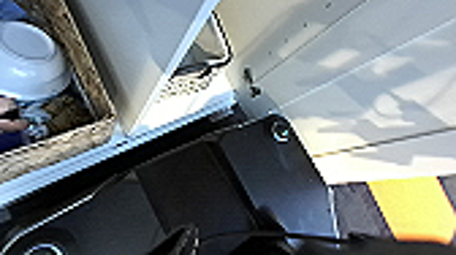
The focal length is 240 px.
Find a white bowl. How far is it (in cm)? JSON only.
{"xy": [36, 74], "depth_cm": 50.0}
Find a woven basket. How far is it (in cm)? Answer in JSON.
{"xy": [47, 150], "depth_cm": 43.2}
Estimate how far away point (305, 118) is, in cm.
70.9
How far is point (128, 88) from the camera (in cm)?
47.3
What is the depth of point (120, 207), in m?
0.437
